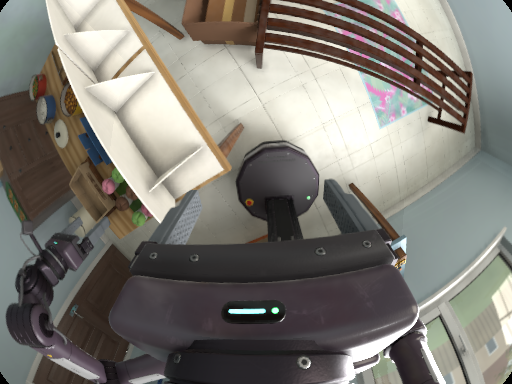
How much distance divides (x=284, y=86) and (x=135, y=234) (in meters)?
1.96

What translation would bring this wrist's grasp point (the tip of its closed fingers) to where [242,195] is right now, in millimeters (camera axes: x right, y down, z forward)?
(-87, 19, 992)

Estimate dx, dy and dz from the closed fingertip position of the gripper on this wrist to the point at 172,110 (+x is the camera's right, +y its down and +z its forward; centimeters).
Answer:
(-22.2, -21.4, 26.3)

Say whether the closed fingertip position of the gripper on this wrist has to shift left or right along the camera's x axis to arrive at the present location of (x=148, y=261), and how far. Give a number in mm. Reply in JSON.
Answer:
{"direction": "left", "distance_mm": 51}

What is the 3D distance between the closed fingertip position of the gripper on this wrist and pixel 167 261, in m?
0.11

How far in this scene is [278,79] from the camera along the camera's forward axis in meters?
1.06

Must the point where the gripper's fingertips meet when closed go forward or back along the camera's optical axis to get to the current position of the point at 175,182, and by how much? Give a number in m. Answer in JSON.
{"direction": "forward", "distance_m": 0.359}

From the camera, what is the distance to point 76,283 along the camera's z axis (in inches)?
44.06

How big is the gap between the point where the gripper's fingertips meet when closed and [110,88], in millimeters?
420

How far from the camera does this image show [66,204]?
1.36 meters

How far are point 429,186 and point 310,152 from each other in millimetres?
1344

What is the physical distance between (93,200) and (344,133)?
1505 mm

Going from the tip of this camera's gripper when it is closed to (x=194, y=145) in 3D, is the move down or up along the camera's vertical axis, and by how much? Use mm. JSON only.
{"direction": "up", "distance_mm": 125}

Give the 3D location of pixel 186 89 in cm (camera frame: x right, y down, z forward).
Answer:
(-47.1, -69.5, 108.9)

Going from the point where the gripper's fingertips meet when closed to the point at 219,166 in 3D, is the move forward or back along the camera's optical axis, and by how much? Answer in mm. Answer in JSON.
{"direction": "forward", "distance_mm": 335}

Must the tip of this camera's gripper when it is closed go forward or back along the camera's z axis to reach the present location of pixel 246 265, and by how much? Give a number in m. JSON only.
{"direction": "back", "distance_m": 0.098}

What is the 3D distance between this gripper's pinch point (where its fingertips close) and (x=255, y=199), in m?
1.00

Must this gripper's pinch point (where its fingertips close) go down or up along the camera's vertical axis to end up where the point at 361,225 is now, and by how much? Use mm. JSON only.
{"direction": "down", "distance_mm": 17}

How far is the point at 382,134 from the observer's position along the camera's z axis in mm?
1182

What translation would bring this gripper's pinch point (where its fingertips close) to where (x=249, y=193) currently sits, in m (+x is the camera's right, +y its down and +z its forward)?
(-0.044, 0.007, 0.984)
